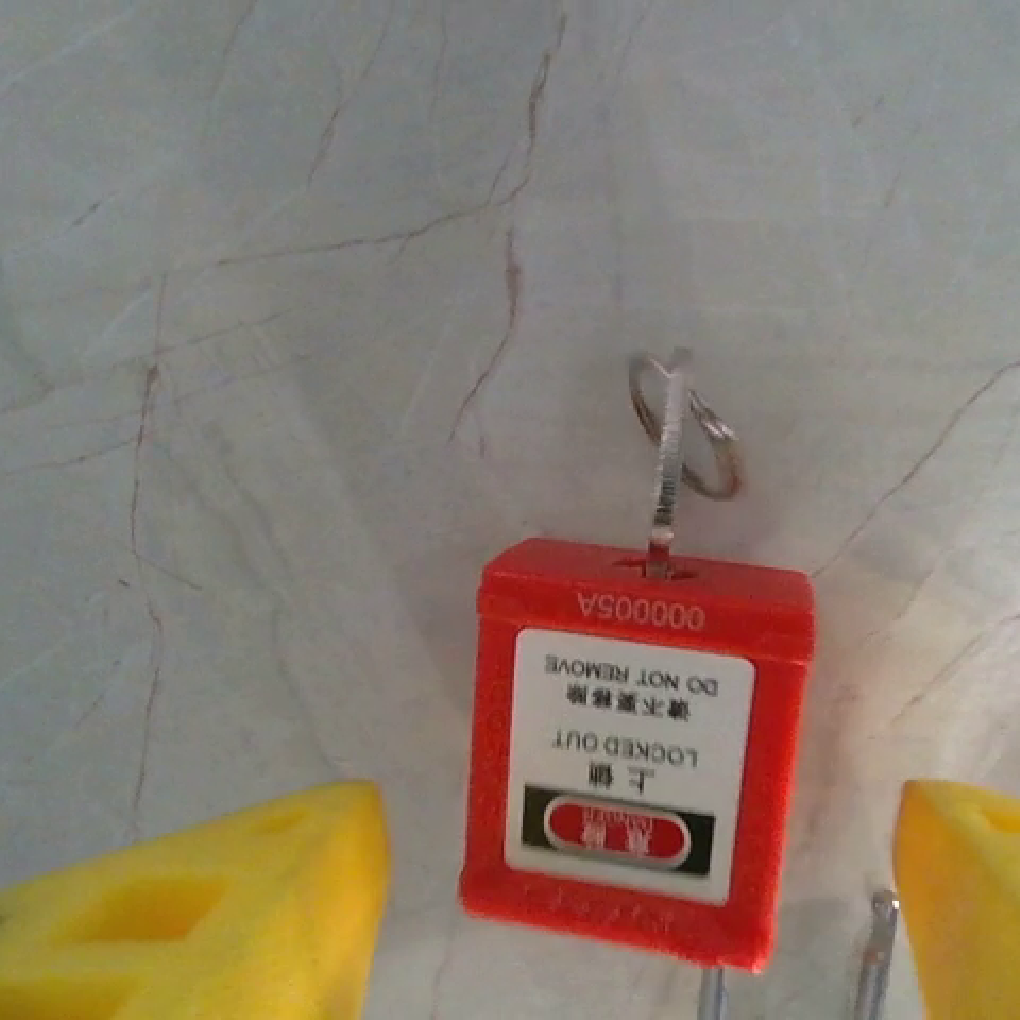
What would you say the width of the tiny label is?
Options: 1.2 cm | 2.7 cm | 5.9 cm | 13.0 cm
Answer:
2.7 cm
What's the depth of the padlock in this frame?
Options: 5.7 cm | 9.6 cm
Answer:
9.6 cm
Find the depth of the tiny label.
Options: 5.6 cm | 9.7 cm
Answer:
9.7 cm
